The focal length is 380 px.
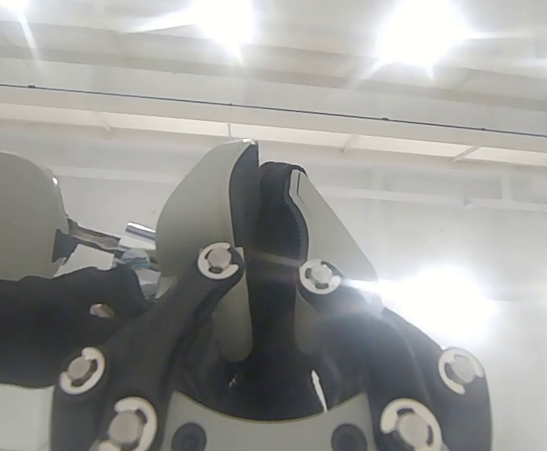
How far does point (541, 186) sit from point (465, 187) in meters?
0.95

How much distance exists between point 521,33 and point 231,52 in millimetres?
3613

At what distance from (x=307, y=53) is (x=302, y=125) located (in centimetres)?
96.7

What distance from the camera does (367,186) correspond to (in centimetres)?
493.4

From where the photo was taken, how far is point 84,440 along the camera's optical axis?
0.224 feet

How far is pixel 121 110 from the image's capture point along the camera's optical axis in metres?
4.76

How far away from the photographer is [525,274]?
440.4 centimetres

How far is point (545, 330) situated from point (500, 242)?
1.05 metres

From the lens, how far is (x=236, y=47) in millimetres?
4657

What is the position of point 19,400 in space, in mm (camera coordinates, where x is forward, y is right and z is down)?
(4723, -3119, 2145)

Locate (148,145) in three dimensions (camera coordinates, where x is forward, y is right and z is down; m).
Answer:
(5.408, -1.823, -1.160)

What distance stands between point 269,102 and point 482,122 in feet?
9.46

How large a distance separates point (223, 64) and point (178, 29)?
2.320 ft

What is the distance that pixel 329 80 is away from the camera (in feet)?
15.86

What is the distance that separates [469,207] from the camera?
475.1cm

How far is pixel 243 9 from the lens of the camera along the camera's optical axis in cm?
441.8

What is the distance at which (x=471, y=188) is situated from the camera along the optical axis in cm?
485.2

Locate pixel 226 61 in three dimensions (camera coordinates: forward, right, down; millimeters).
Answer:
(4756, -614, -2156)
